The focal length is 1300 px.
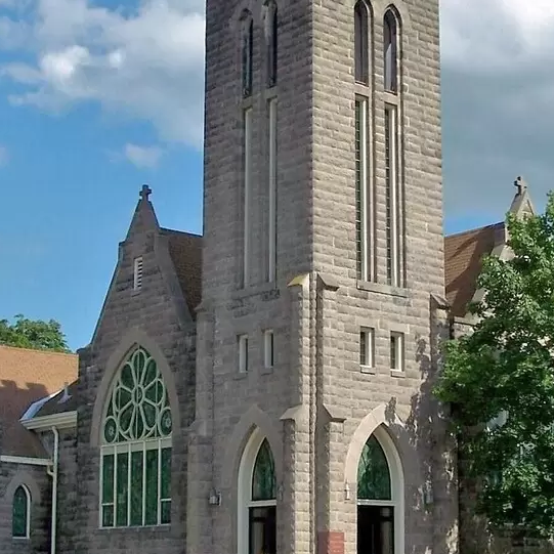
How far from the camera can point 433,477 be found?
32.8 metres

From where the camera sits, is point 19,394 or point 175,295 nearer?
point 175,295

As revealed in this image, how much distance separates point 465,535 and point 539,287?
23.7ft

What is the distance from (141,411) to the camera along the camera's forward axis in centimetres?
3786

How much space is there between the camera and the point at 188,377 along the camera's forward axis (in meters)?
35.7

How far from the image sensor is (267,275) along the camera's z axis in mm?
33158

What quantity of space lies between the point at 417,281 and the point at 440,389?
3.65m

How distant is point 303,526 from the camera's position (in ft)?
98.4

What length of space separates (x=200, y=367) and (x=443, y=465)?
684 cm

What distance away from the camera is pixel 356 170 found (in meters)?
33.3

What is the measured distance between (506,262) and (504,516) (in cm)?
614

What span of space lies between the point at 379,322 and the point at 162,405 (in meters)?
7.80

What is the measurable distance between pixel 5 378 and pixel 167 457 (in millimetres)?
11738

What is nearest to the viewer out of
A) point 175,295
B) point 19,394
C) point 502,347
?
point 502,347

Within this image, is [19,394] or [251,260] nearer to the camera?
[251,260]

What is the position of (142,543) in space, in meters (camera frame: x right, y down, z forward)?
(-3.78, 7.50, 36.76)

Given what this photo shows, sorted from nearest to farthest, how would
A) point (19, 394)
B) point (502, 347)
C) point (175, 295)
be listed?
point (502, 347)
point (175, 295)
point (19, 394)

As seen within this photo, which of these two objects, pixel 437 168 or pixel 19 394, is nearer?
pixel 437 168

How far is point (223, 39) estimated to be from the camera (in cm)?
3578

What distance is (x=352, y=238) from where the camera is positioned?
32546mm

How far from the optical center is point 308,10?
33001 mm

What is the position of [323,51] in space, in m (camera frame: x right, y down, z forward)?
(1.17, -5.72, 32.95)

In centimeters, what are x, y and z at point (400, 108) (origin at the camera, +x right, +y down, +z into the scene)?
(330, -450, 3450)
